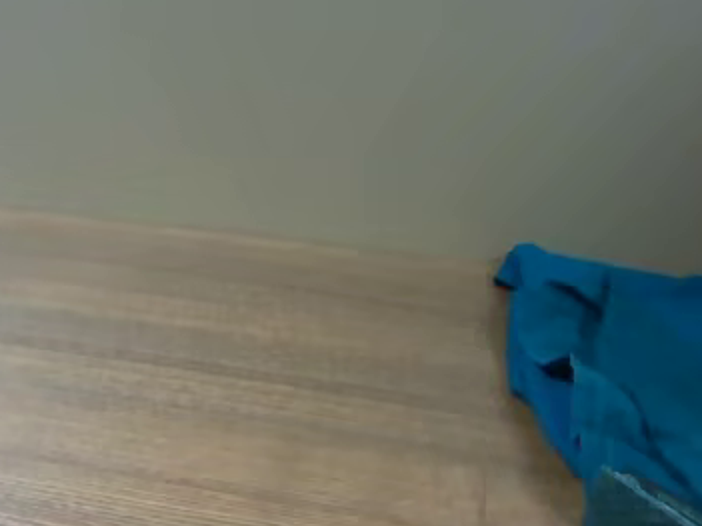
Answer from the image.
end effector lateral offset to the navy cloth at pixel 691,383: 0.25 m right
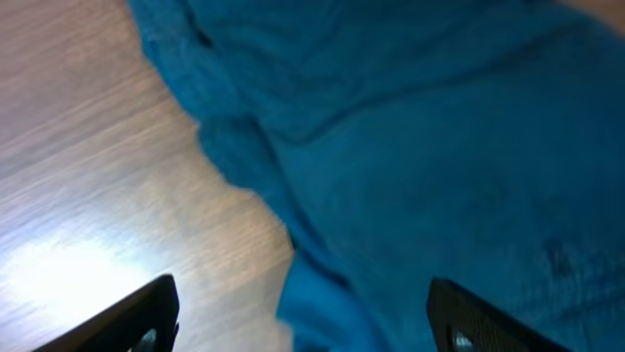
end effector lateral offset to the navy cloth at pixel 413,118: 0.05 m right
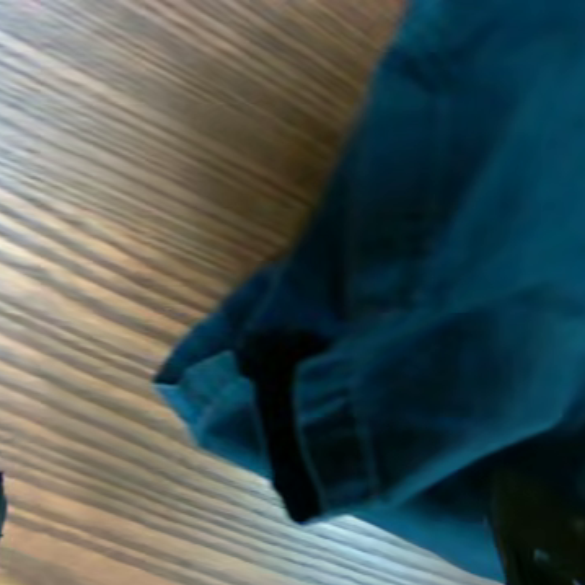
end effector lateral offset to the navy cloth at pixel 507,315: 0.08 m right
